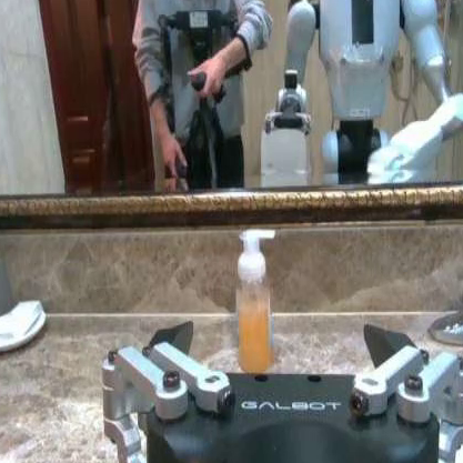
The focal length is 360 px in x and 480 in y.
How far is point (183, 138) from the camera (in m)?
1.23
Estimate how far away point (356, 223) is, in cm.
49.9
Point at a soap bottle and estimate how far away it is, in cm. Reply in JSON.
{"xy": [252, 292], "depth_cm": 42.8}
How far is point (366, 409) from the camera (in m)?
0.11
